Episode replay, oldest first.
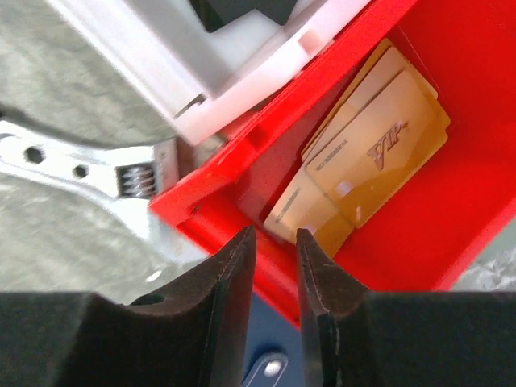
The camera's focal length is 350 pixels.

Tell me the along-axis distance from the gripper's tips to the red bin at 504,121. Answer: 0.074m
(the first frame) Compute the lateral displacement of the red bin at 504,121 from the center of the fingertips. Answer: right by 0.127m
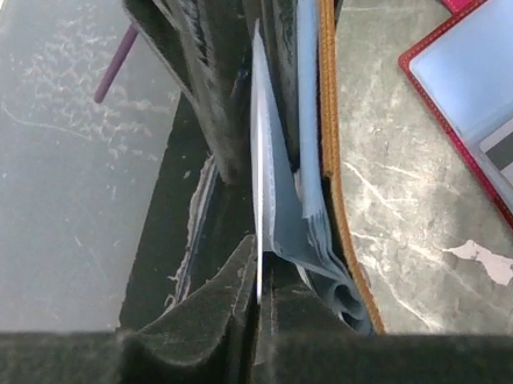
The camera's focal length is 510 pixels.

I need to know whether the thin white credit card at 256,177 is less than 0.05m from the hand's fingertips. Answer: yes
